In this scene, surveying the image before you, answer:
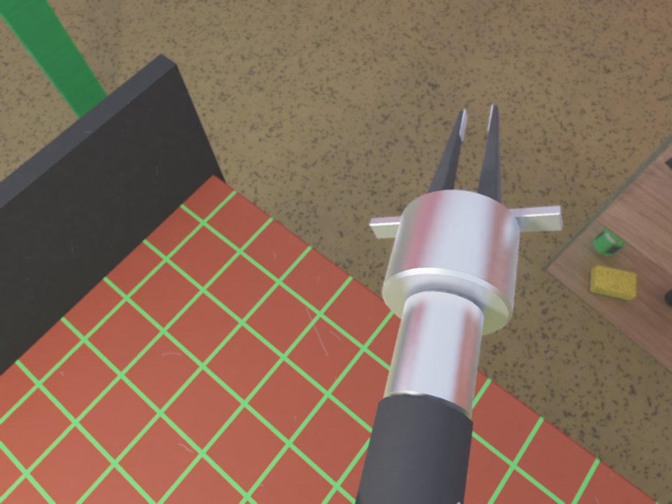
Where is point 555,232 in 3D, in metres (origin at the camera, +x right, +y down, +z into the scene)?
(0.592, -0.052, 1.319)

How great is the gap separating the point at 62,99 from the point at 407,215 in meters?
1.62

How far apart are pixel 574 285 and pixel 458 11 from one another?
39.83 inches

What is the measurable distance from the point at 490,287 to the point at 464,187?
120.1 centimetres

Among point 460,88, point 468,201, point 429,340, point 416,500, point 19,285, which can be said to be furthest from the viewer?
point 460,88

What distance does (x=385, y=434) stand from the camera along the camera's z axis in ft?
0.69

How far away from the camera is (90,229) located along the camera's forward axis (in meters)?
0.46

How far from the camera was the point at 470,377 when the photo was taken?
22.5 centimetres

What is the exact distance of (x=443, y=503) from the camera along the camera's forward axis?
0.626 feet

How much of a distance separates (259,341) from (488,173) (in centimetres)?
29.1

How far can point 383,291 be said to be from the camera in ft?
0.87

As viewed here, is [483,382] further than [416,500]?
Yes

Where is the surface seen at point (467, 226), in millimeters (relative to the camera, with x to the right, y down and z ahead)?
(67, -13, 247)

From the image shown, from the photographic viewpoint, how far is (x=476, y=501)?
426 mm

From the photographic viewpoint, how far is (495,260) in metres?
0.24

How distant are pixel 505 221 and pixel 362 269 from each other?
1.03m

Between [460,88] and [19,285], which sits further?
[460,88]

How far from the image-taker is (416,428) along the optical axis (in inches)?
8.03

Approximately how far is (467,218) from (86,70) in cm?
142.5

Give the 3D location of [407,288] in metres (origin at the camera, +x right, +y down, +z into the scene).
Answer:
(0.037, 0.019, 0.253)

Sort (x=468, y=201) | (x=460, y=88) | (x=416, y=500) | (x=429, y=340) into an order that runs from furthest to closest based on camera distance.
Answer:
(x=460, y=88), (x=468, y=201), (x=429, y=340), (x=416, y=500)

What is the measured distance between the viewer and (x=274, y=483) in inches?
17.12

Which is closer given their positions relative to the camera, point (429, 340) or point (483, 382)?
point (429, 340)
